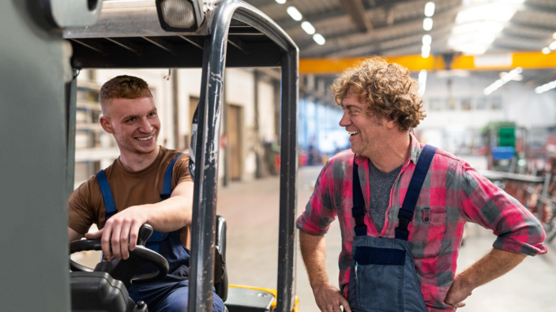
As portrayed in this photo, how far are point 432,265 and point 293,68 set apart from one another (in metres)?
1.09

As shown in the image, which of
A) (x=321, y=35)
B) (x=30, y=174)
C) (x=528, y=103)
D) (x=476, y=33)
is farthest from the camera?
(x=528, y=103)

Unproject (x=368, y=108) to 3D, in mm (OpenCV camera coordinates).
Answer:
(402, -212, 2061)

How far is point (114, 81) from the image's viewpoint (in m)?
2.08

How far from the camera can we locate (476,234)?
8.00 m

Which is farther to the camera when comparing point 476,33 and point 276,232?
point 476,33

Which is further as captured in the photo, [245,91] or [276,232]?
[245,91]

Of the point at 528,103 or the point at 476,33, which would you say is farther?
the point at 528,103

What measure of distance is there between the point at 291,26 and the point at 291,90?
12.7 meters

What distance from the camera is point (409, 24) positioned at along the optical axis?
17266 millimetres

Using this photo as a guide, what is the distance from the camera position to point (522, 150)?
17.1m

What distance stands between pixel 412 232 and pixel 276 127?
19.5m

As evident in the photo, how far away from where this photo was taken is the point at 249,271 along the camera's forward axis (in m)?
5.74

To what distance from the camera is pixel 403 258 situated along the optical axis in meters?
1.90

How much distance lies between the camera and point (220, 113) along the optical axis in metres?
1.38

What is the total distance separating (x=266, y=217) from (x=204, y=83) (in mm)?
7985

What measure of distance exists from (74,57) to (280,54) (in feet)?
3.23

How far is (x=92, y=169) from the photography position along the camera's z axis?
8180 millimetres

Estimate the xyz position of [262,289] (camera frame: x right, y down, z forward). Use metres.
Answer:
(-0.09, 0.78, 2.71)

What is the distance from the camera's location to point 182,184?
1.94 metres

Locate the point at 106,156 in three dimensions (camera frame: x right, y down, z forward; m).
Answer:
(-3.08, 0.01, 8.31)

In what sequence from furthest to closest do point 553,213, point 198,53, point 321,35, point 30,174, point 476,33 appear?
point 476,33 > point 321,35 > point 553,213 > point 198,53 > point 30,174

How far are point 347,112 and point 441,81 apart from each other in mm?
34361
